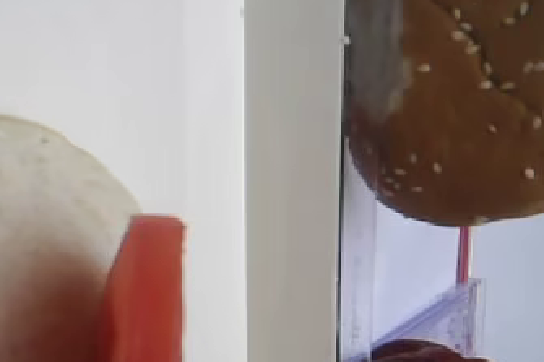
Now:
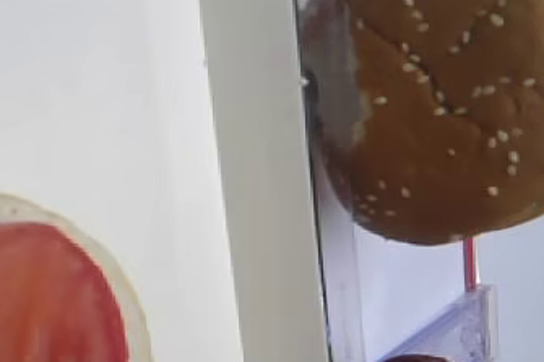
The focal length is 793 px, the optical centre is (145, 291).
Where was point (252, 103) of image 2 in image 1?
[288, 57]
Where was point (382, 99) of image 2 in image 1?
[425, 67]
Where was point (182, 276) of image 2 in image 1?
[198, 234]
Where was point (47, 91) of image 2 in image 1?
[83, 15]
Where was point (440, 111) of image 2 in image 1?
[486, 84]
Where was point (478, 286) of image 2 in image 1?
[469, 279]
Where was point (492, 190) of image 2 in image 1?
[529, 173]
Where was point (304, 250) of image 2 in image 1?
[325, 219]
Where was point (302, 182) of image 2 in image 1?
[332, 147]
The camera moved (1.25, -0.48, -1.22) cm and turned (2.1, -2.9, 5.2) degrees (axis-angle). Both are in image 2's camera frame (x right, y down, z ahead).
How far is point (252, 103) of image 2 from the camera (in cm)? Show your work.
In image 1: (288, 57)
Lens distortion: small
Corrected for the turn = (288, 57) rotated by (-2.1, 2.9, -5.2) degrees = (308, 72)
Shift in x = 308 - 252 = 56 px
Pixels from centre = 308 - 145 = 163 px
Depth = (focal length × move right - pixels from centre × move ahead) / shift = (793 × 1.25 - 163 × (-1.22)) / 56 = (991.25 - (-198.86)) / 56 = 1190.11 / 56 = 21.3 cm
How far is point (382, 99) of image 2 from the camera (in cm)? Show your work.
In image 1: (425, 67)
Lens distortion: small
Corrected for the turn = (425, 67) rotated by (-2.1, 2.9, -5.2) degrees = (447, 68)
Shift in x = 447 - 382 = 65 px
Pixels from centre = 447 - 145 = 302 px
Depth = (focal length × move right - pixels from centre × move ahead) / shift = (793 × 1.25 - 302 × (-1.22)) / 65 = (991.25 - (-368.44)) / 65 = 1359.69 / 65 = 20.9 cm
